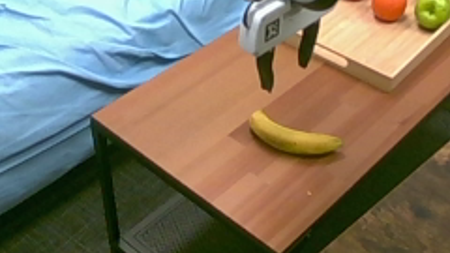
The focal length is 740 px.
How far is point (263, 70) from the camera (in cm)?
116.7
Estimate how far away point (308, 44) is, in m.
1.210
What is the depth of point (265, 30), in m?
1.084
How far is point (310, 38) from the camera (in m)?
1.204
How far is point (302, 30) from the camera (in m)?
1.207
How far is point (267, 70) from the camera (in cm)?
115.9
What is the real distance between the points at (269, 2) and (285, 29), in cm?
6.3
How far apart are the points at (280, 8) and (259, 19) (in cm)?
4.3
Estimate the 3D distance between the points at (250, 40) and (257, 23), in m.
0.032
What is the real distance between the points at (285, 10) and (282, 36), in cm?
4.3
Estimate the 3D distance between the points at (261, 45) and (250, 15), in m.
0.054
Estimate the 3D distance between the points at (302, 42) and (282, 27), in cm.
11.4
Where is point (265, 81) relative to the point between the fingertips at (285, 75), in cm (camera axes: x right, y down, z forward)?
-3.5, 0.7, -3.7
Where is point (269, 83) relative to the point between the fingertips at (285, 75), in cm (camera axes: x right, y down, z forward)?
-2.9, 0.9, -4.2
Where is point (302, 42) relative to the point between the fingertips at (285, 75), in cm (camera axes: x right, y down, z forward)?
2.8, -5.5, -0.1
